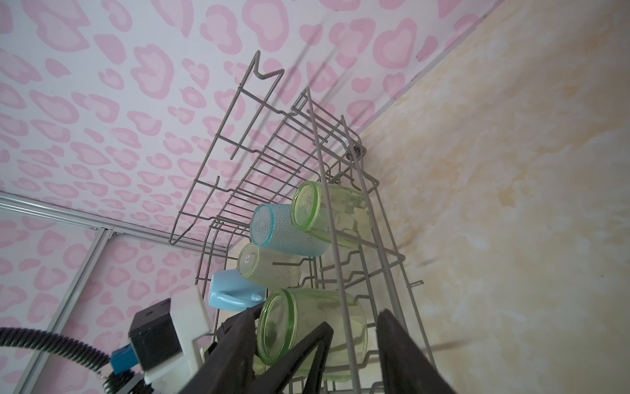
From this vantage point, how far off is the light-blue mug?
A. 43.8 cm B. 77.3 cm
A
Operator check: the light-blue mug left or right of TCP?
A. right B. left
B
